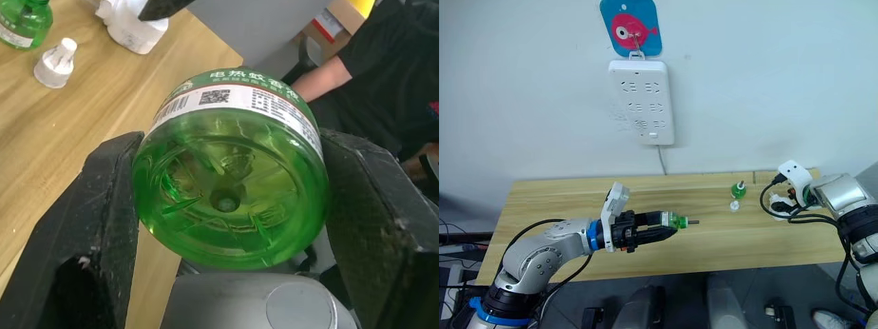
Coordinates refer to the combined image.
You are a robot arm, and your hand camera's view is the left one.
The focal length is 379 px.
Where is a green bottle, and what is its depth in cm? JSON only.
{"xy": [228, 162], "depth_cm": 8.1}
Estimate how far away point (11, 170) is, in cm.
23.7
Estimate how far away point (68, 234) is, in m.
0.061
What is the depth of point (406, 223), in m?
0.058
